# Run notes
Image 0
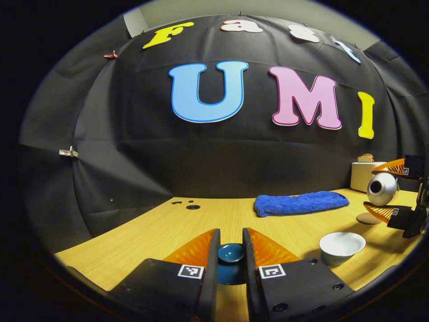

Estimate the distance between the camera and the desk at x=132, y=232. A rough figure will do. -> approximately 26 cm
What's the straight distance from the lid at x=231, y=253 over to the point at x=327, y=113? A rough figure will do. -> approximately 69 cm
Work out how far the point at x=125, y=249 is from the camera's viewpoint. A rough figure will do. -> approximately 19 cm
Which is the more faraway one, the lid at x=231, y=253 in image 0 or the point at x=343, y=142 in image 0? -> the point at x=343, y=142 in image 0
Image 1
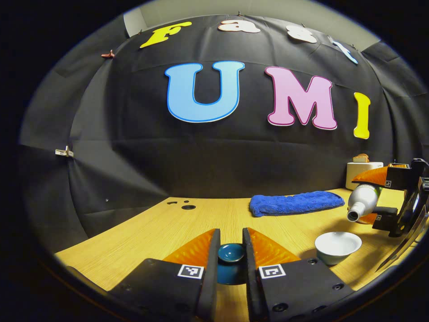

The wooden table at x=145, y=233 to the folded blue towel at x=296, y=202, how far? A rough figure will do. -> approximately 46 cm
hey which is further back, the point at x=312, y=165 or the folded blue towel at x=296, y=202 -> the point at x=312, y=165
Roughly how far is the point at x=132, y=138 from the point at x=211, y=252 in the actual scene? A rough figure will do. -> approximately 61 cm
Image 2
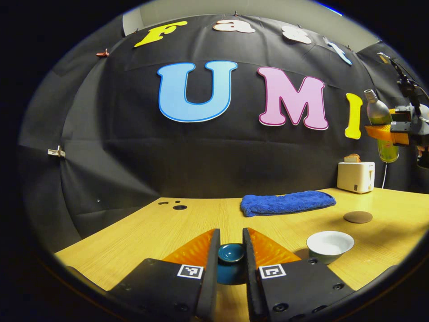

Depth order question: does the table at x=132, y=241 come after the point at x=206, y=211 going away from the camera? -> no
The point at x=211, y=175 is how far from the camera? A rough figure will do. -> approximately 57 cm
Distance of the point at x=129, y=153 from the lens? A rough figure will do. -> approximately 53 cm
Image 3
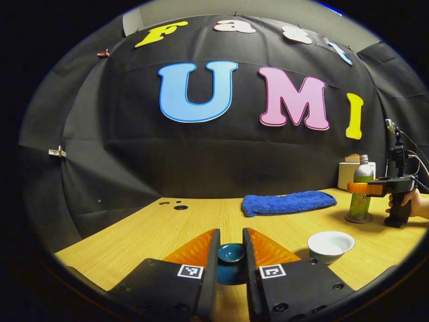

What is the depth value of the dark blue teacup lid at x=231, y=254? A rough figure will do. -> approximately 10 cm
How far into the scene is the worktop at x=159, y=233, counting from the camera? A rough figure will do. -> approximately 28 cm
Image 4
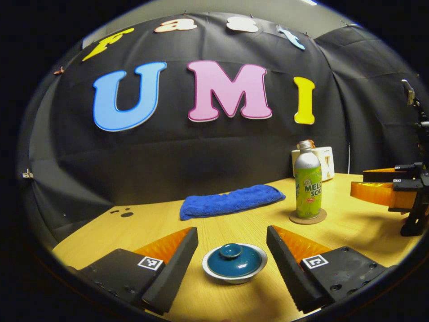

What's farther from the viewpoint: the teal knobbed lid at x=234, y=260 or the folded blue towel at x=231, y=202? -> the folded blue towel
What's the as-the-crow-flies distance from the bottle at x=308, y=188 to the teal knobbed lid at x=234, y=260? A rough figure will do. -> approximately 22 cm
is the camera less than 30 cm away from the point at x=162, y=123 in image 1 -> no
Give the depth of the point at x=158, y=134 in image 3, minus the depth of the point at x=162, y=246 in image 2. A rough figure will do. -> 31 cm
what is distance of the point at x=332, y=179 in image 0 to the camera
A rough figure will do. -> approximately 52 cm
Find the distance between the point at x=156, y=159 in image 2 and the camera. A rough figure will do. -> approximately 55 cm
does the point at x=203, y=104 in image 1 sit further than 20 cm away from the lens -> yes
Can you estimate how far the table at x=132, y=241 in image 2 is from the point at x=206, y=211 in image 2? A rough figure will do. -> approximately 27 cm
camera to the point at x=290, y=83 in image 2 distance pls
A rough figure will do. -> approximately 49 cm
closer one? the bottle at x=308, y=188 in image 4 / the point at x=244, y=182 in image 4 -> the bottle at x=308, y=188 in image 4
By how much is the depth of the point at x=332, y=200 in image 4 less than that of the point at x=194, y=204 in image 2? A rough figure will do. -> 23 cm
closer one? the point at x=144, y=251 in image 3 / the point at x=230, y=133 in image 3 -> the point at x=144, y=251 in image 3
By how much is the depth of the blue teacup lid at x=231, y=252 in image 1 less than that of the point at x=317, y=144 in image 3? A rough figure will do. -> 44 cm
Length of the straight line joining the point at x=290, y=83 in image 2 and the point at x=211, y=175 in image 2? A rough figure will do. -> approximately 58 cm
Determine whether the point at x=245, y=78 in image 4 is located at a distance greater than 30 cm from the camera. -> yes
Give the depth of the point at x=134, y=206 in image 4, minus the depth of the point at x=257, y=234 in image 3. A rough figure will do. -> 43 cm
